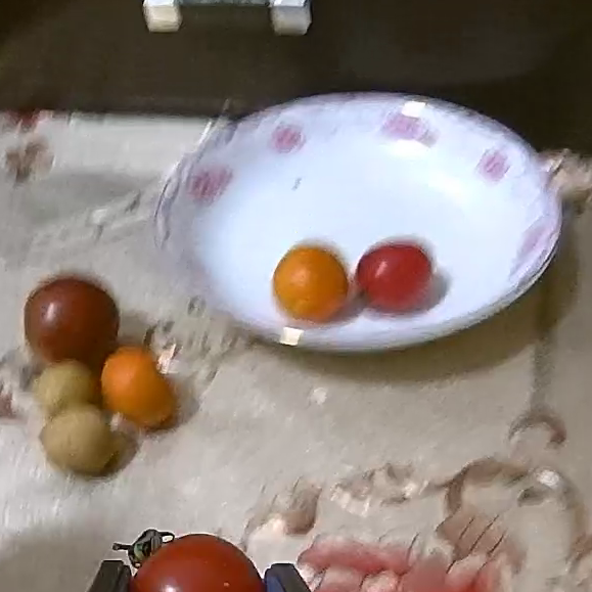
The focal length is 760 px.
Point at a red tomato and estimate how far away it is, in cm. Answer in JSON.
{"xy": [395, 274], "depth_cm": 29.7}
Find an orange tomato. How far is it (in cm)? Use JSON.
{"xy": [139, 394], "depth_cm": 28.9}
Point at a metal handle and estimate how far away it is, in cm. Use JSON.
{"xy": [174, 2], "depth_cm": 36.5}
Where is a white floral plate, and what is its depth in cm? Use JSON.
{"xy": [350, 173], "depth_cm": 37.8}
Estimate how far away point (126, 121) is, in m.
0.448
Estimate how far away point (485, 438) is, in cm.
27.3
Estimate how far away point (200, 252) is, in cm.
34.2
